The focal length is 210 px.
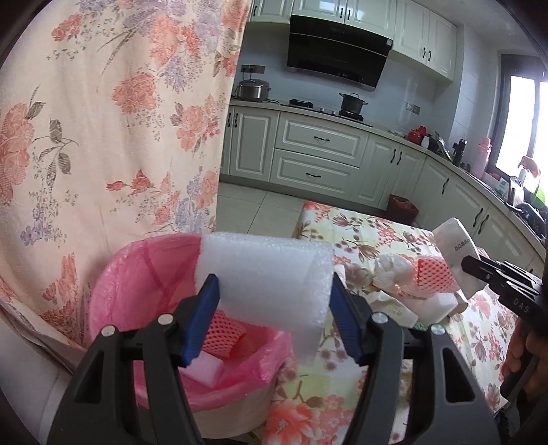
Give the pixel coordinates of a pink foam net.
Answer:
[226,333]

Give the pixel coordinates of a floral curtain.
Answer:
(103,119)

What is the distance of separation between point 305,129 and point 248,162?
0.58 metres

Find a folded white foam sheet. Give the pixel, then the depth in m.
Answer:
[267,274], 0.106 m

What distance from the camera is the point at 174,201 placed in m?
0.44

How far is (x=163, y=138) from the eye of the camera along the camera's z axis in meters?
0.34

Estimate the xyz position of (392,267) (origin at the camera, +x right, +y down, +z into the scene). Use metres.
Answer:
(0.213, 0.074, 0.328)

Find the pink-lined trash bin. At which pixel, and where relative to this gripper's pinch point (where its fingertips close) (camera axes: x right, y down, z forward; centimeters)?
(116, 274), offset (-20.7, 2.9, 8.9)

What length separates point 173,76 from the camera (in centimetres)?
30.2

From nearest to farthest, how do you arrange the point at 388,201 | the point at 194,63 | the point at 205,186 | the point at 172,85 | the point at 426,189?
the point at 172,85 < the point at 194,63 < the point at 205,186 < the point at 426,189 < the point at 388,201

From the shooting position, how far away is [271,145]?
1.69m

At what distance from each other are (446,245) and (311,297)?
19.1 cm

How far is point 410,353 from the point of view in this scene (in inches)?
2.33

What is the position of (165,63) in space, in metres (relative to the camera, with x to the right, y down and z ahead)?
(-0.190, -0.288, 0.254)

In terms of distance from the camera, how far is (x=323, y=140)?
62.39 inches

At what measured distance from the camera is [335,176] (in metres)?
1.73

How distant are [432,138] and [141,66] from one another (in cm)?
206.3

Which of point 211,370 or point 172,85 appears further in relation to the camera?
point 172,85

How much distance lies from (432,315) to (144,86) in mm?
576

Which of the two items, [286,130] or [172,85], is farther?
[286,130]

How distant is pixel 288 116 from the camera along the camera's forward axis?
5.011 ft
